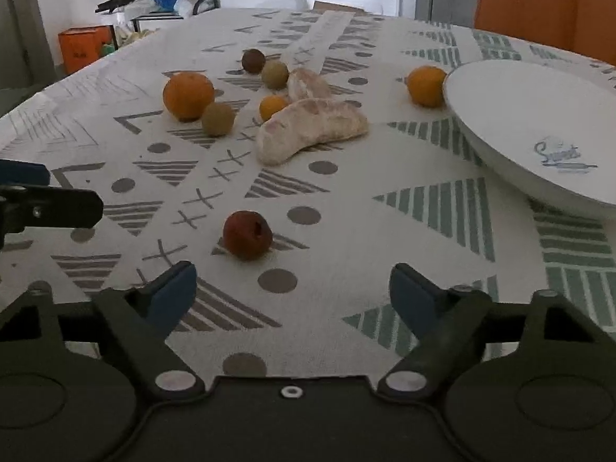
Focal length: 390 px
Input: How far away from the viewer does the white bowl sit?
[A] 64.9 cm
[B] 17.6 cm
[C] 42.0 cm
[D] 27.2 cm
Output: [D] 27.2 cm
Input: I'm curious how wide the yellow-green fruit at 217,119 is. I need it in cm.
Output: 2.6 cm
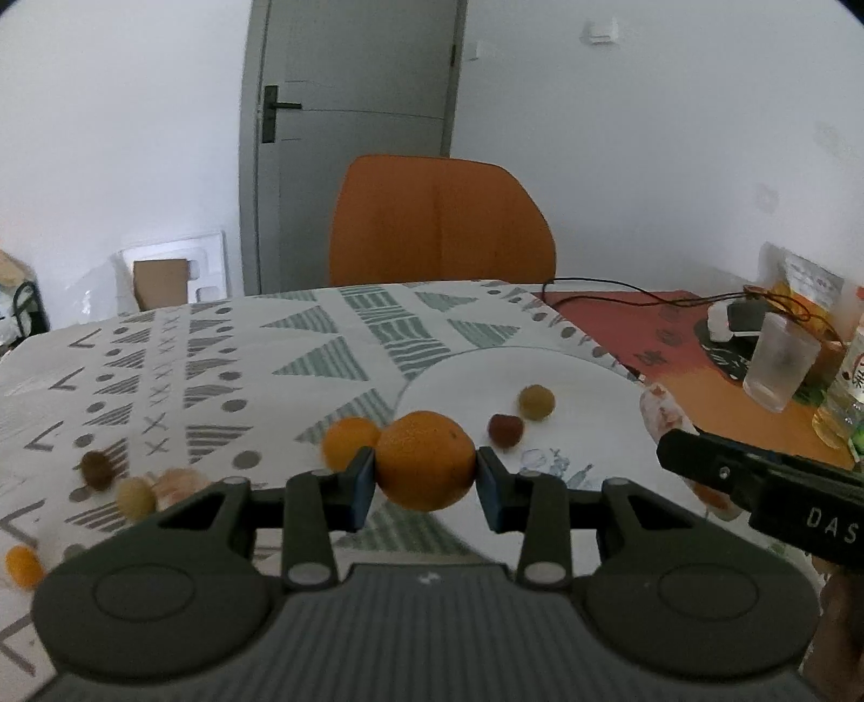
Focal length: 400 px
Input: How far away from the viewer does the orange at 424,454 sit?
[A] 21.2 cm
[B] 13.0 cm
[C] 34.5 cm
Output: [B] 13.0 cm
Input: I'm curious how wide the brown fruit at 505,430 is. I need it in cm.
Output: 2.4 cm
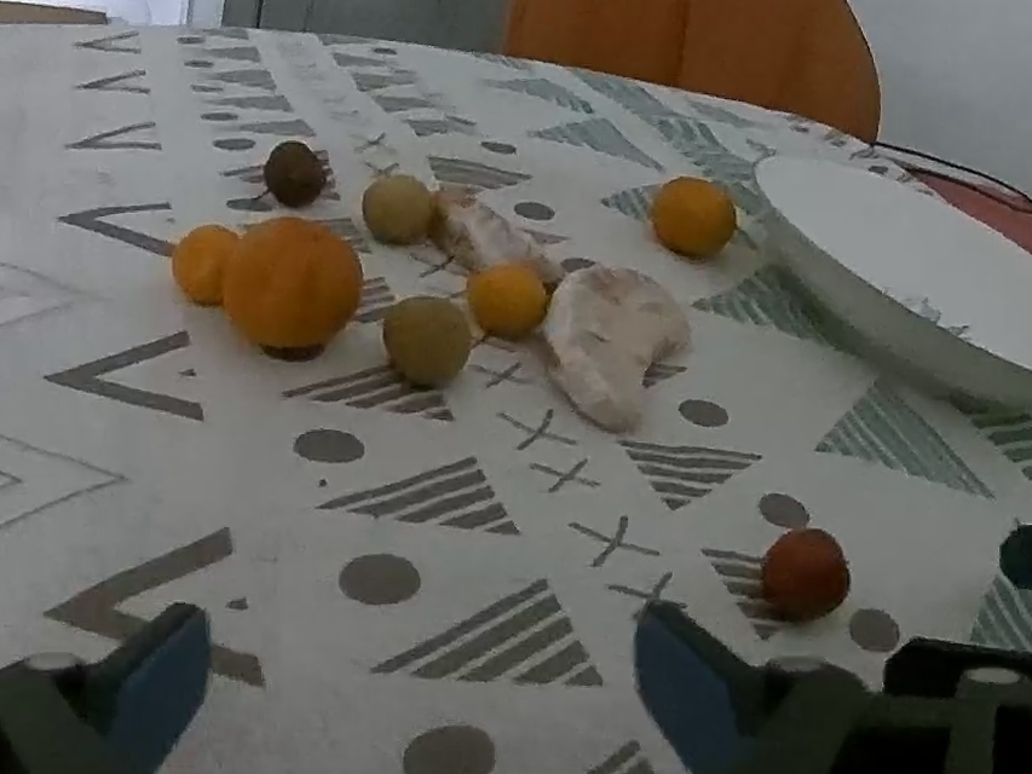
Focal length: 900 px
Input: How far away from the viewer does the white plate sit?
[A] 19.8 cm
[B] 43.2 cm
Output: [B] 43.2 cm
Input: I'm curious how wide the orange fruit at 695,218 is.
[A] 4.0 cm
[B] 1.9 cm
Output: [A] 4.0 cm
